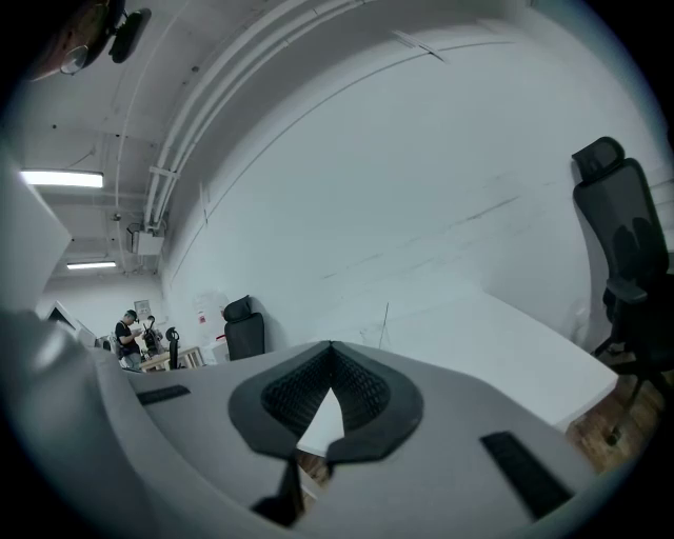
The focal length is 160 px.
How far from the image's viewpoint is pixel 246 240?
1144 millimetres

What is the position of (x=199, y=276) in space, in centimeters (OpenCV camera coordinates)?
(-173.9, 13.3, 165.8)

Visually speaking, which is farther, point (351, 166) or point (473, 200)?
point (351, 166)

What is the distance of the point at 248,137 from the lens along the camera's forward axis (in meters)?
1.137

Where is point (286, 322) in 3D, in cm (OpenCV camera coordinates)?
(-32.8, 37.9, 100.3)

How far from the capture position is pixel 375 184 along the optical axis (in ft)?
2.329

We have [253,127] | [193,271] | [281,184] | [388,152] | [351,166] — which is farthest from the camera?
[193,271]

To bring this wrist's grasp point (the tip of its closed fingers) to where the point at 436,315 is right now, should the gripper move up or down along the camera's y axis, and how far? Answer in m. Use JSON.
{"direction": "down", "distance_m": 0.163}

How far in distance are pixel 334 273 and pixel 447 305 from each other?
558 millimetres

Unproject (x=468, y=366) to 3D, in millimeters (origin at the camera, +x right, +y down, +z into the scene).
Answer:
(620, 476, 544)

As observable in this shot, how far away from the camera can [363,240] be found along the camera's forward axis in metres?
0.754

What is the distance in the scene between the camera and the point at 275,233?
1.002 m

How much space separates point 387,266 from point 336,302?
32.6 centimetres

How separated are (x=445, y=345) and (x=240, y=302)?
131.7cm

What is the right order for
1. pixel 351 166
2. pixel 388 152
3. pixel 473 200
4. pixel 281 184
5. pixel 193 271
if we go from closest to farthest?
pixel 473 200, pixel 388 152, pixel 351 166, pixel 281 184, pixel 193 271

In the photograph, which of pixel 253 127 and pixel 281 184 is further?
pixel 253 127

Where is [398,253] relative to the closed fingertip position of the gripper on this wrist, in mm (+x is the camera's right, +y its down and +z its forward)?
(288, -110, 580)

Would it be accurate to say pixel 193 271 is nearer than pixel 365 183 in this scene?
No

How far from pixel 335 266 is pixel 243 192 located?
1.041 meters

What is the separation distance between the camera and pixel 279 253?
3.256ft

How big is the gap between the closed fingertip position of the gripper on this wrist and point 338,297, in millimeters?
732

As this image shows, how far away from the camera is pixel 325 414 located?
921mm

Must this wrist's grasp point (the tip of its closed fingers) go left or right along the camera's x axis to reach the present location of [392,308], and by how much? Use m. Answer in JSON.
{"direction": "right", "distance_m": 0.271}

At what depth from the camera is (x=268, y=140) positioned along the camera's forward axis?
1.015 metres

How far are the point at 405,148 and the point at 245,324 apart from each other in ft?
4.847

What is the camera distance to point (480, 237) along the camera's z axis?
529 millimetres

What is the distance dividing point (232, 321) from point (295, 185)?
3.785 ft
